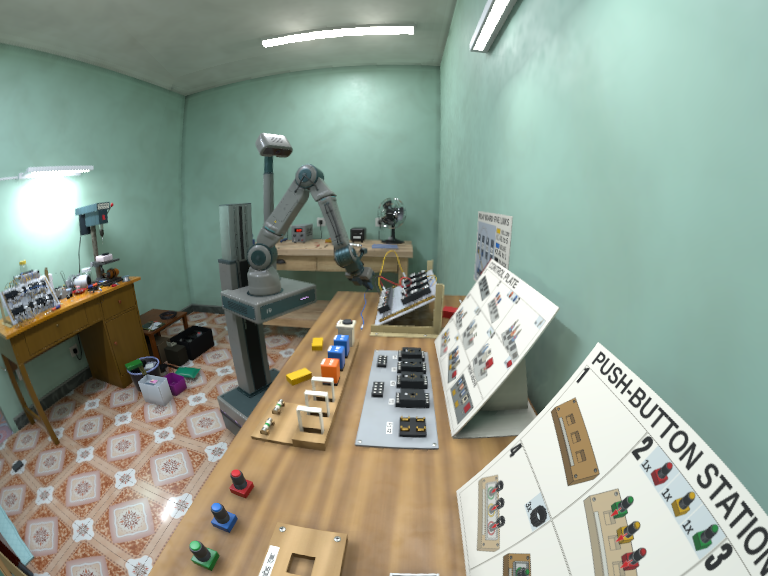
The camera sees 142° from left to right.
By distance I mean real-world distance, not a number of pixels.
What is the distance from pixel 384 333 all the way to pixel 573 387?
70.6cm

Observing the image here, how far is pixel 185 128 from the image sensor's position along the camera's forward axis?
8.836ft

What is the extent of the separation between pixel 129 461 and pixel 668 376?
206.4 centimetres

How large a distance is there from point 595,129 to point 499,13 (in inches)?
24.61

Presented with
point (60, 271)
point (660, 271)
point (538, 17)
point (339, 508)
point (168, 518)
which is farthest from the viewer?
point (60, 271)

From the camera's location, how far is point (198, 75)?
2.157 metres

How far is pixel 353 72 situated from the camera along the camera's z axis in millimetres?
2479

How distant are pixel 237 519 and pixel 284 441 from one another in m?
0.182

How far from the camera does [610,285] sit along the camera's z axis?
1.249ft

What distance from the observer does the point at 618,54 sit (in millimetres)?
269

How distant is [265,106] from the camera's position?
8.566 ft

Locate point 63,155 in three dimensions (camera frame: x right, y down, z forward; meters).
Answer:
(-2.413, -0.998, 1.272)

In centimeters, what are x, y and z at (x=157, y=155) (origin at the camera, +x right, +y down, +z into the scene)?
(-233.2, -136.4, 239.4)

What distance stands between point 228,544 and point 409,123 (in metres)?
3.012

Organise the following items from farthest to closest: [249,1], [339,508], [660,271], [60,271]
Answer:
[60,271], [249,1], [339,508], [660,271]

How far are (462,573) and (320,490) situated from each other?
0.245 meters

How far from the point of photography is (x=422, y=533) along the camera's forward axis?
0.329 metres

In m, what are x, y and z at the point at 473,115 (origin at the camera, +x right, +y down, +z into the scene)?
(0.423, -0.814, 1.268)

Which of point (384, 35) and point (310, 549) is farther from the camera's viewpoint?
point (384, 35)

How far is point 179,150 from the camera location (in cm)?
272.9

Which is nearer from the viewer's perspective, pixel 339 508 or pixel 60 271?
pixel 339 508

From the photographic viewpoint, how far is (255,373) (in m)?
1.478

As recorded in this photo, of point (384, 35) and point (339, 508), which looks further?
point (384, 35)
